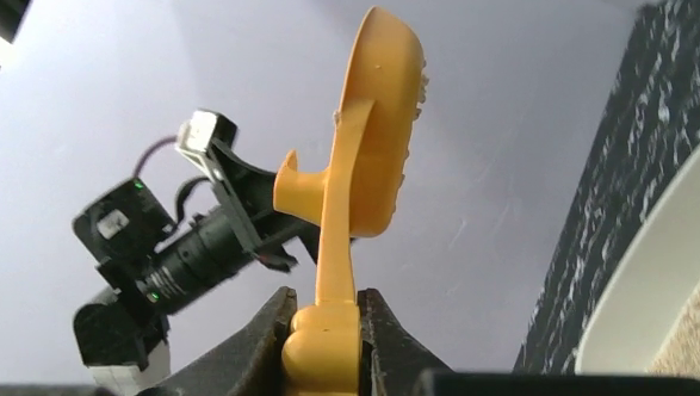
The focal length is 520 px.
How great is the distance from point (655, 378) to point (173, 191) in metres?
0.86

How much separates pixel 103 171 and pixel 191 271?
18.96 inches

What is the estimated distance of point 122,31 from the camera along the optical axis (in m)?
0.86

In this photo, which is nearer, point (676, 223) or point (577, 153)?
point (676, 223)

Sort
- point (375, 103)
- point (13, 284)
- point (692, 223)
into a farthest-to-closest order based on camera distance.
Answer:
point (13, 284) > point (692, 223) > point (375, 103)

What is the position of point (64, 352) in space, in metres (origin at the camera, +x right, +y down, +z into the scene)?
(-0.452, 0.245, 0.801)

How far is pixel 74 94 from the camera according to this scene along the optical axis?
84.8cm

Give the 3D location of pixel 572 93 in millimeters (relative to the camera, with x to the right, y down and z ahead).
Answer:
(385, -179, 903)

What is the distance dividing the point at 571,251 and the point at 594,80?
0.33 metres

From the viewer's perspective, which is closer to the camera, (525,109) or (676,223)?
(676,223)

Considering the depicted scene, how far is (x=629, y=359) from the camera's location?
0.46 meters

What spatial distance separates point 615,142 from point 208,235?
2.020 feet

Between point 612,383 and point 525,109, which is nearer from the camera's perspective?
point 612,383

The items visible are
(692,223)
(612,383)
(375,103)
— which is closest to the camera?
(612,383)

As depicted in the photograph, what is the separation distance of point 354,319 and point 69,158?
0.86m

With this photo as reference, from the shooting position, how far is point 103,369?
459 millimetres

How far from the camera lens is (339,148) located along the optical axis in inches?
7.43

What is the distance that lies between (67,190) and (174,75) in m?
0.25

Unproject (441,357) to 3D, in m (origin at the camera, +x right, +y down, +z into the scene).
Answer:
(0.152, 0.264, 0.839)

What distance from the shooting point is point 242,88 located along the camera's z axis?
2.846ft

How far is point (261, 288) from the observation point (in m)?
0.82

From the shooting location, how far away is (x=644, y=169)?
0.65m

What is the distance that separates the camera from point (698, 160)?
0.43 metres
